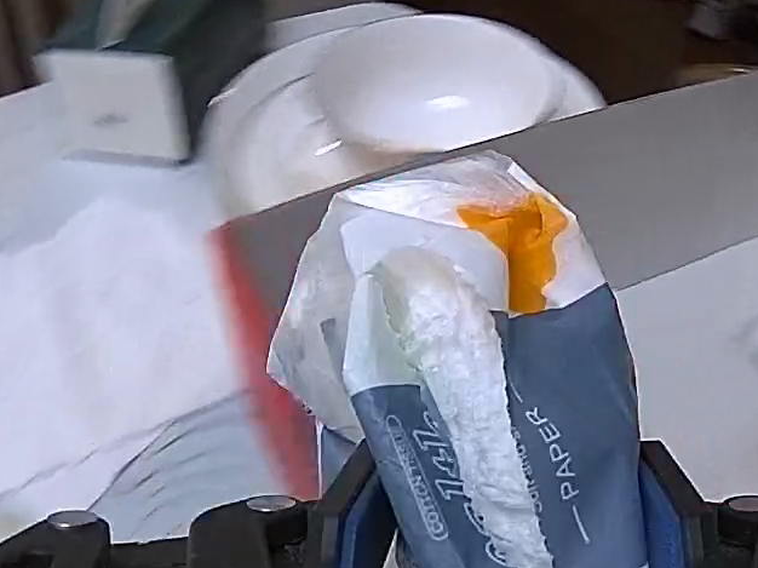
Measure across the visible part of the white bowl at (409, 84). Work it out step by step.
Real size ≈ 11.2 cm
Edges: (316, 100), (556, 64)
Size in the image = √((556 − 316)² + (100 − 64)²) = 243 px
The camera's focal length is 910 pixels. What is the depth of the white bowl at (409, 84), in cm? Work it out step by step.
Distance = focal length × real size / size in the image = 910 × 11.2 / 243 = 41.9 cm
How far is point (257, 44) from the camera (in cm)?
56.4
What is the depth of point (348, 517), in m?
0.114
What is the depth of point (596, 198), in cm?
38.4
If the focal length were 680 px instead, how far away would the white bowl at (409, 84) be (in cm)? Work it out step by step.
Distance = focal length × real size / size in the image = 680 × 11.2 / 243 = 31.3 cm
